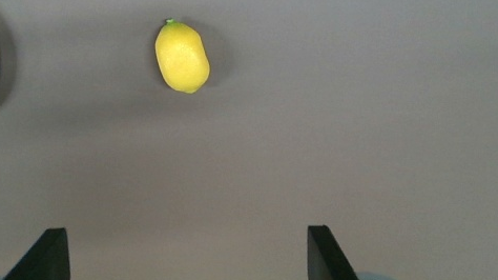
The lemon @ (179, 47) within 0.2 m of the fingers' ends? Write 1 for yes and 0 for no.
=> 0
